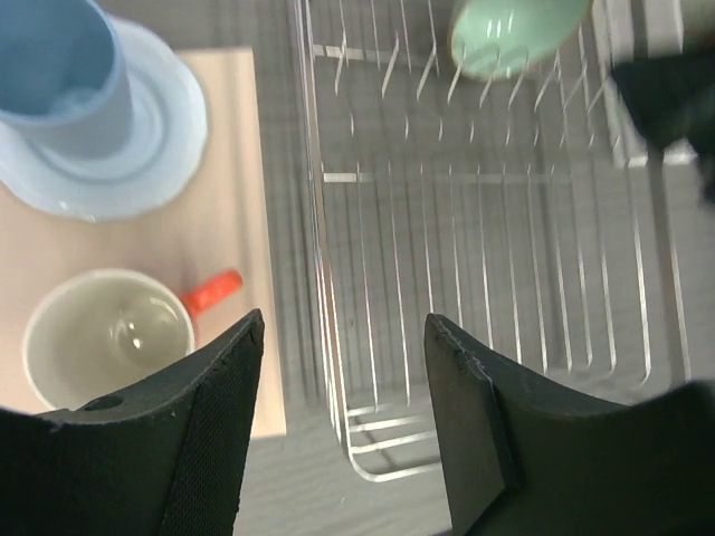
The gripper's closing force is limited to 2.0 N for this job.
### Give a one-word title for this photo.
Kitchenware

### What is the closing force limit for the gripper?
2.0 N

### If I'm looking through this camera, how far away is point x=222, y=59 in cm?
34.3 centimetres.

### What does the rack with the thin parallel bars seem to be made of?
It seems to be made of metal wire.

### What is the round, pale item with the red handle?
It is a cup.

